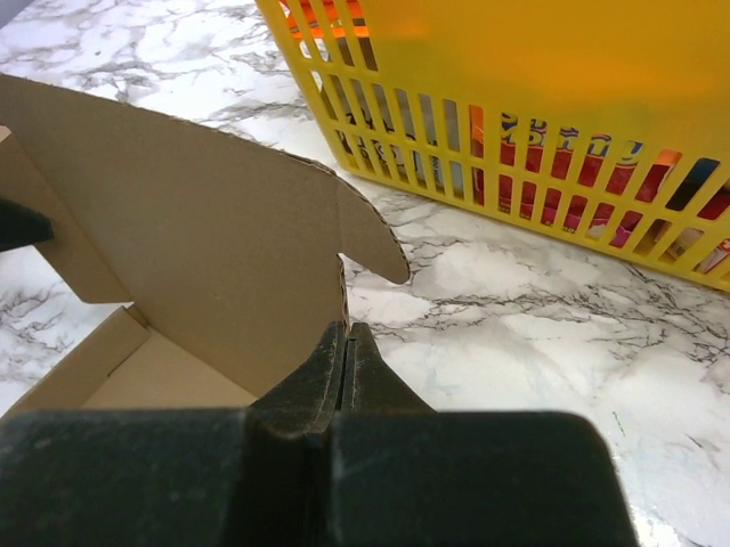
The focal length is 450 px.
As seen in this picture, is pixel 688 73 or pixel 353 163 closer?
pixel 688 73

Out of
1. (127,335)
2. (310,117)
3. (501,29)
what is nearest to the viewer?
(501,29)

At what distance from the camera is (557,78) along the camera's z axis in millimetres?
193

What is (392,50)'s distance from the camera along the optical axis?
225 millimetres

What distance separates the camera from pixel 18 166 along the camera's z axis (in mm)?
211

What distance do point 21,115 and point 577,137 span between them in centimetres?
25.2

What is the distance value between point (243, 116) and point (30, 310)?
0.249 meters

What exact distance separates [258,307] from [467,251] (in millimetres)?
173

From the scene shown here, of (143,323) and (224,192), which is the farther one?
(143,323)

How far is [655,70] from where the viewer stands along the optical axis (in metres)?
0.170

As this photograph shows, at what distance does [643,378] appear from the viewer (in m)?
0.254

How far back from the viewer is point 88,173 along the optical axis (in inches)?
7.62

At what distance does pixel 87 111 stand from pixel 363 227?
0.392 ft

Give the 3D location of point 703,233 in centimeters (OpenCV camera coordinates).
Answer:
(17.4, -2.2, 22.9)

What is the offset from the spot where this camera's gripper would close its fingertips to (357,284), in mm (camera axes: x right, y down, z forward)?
(-1, -14, 168)

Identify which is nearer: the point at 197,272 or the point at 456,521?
the point at 456,521

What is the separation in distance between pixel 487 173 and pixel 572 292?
0.311 ft

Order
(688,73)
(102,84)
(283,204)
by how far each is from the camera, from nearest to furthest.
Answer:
1. (283,204)
2. (688,73)
3. (102,84)

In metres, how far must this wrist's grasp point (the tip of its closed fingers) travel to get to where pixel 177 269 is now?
0.110

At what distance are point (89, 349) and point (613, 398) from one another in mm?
322

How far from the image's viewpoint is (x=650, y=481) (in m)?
0.228

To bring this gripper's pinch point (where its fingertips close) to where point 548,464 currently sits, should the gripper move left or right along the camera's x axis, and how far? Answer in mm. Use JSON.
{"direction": "right", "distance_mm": 19}

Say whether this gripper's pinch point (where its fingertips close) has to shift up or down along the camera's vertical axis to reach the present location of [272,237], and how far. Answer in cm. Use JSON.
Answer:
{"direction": "up", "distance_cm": 3.3}

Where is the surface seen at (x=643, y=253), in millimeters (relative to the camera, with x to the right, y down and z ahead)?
(167, -14, 268)

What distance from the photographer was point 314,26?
24.1 centimetres

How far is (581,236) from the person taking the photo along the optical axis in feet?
0.928

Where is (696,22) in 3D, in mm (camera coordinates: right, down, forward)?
(111, -86, 150)
